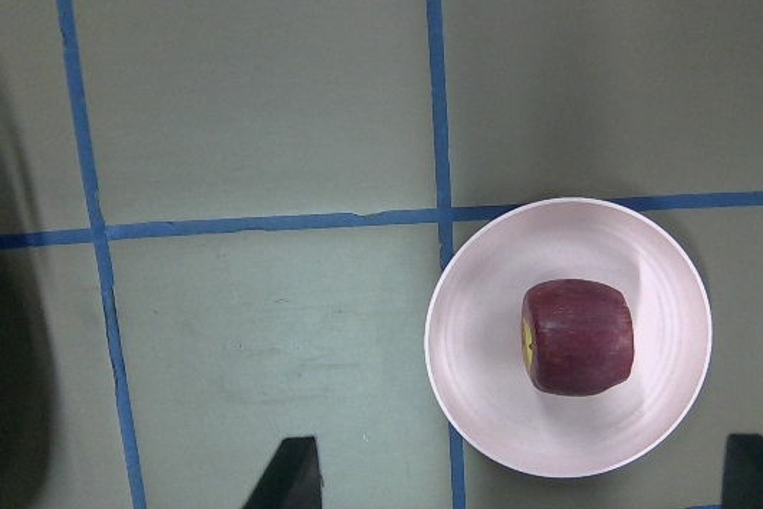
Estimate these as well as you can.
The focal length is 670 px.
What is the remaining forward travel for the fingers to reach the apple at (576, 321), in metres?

0.247 m

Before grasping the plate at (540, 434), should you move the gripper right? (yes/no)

yes

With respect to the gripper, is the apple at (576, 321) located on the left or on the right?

right

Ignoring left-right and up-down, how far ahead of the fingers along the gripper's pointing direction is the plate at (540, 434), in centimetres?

31.1 cm

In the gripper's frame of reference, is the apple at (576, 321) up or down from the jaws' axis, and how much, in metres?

down by 0.032 m

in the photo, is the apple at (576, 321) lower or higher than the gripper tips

higher

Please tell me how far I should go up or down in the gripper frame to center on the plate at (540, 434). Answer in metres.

down by 0.134 m

